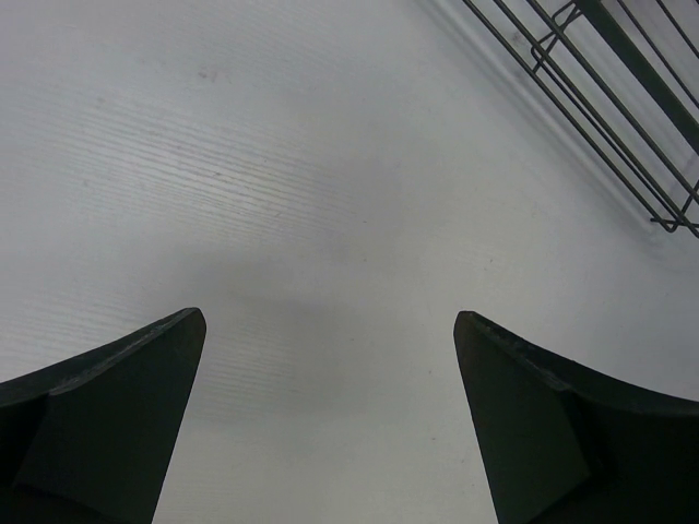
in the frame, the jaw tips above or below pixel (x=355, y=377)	above
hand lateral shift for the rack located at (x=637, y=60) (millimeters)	right by 162
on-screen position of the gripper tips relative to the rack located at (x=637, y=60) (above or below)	below
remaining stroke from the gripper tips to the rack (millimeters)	149
